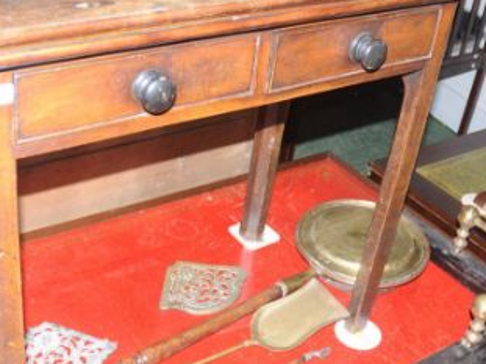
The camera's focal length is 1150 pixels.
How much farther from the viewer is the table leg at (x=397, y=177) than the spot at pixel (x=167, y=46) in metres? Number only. 0.41
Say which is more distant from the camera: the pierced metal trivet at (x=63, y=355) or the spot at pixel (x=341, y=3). pierced metal trivet at (x=63, y=355)
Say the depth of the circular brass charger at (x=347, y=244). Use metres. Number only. 2.49
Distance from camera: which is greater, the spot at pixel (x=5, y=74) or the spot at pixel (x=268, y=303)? spot at pixel (x=268, y=303)
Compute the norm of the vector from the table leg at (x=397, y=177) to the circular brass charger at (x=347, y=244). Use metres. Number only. 0.40
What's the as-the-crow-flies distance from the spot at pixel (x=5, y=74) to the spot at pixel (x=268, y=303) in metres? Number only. 0.94
